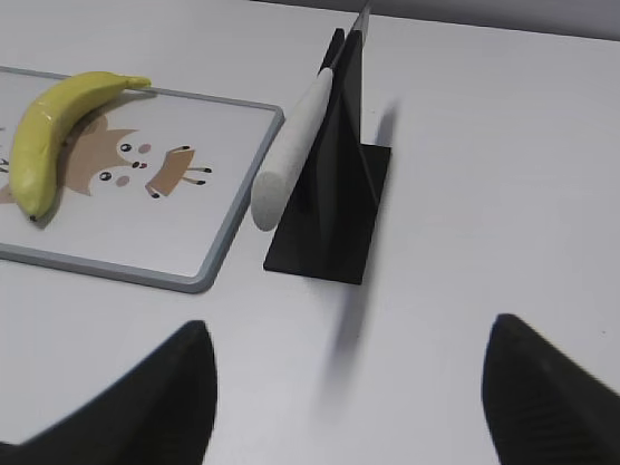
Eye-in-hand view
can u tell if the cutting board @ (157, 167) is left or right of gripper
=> left
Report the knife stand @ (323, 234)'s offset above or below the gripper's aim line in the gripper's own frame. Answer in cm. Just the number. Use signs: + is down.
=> 8.4
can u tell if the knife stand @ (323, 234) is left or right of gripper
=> left
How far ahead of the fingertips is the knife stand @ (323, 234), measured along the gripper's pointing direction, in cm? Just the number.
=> 26.9
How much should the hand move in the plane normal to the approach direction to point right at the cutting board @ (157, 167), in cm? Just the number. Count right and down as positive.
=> [-16.9, 6.7]
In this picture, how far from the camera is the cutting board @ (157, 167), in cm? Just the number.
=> 49.6
